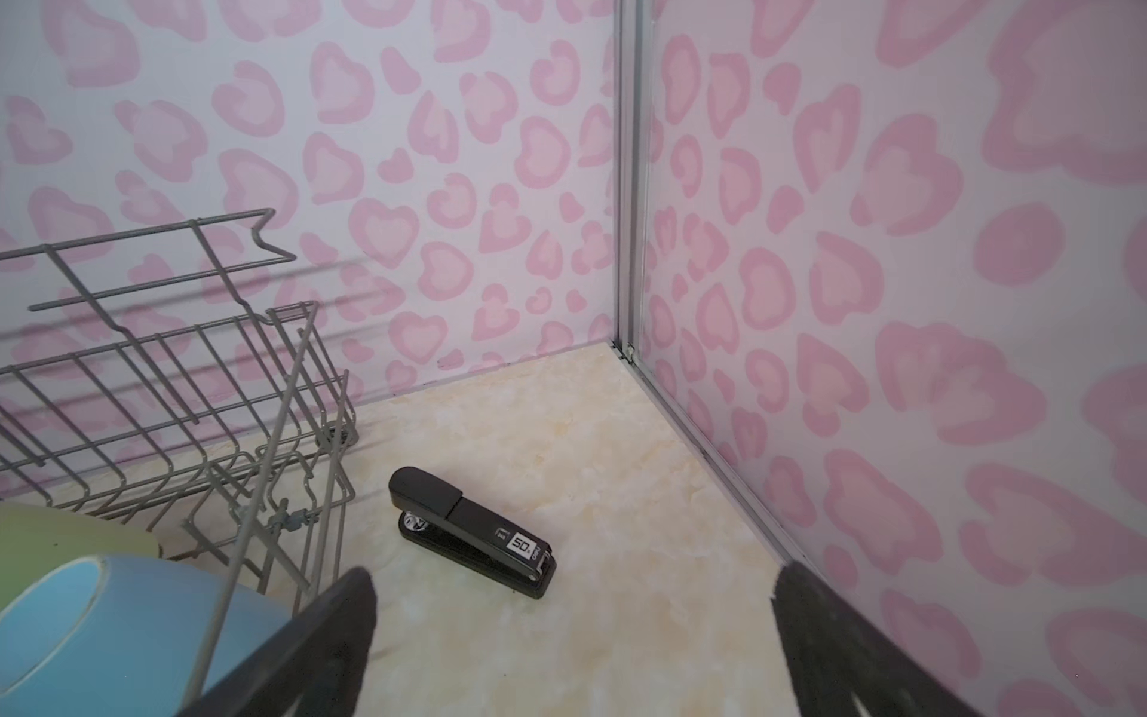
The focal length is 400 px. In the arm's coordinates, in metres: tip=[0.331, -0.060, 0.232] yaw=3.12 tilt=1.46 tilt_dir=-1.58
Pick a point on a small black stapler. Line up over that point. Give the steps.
Small black stapler: at (478, 534)
Going straight down, the gripper lands: below the picture
Gap right in the picture ~ -0.083 m
Gap up in the picture ~ 0.140 m
Picture right, in the arm's axes = (cos(yaw), sin(yaw)) = (cos(3.12), sin(3.12)) = (-1.000, 0.022)
Picture up, in the arm's axes = (-sin(yaw), cos(yaw)) = (-0.022, -1.000)
Move = gap right * picture right + gap up * picture up = -0.083 * (-1.000, 0.022) + 0.140 * (-0.022, -1.000) = (0.080, -0.142) m
New position = tip + move = (0.331, -0.060) + (0.080, -0.142) = (0.411, -0.202) m
Length of the move = sqrt(0.080**2 + (-0.142)**2) = 0.163 m
Lined up to begin with (within 0.02 m)? 0.163 >= 0.02, so no
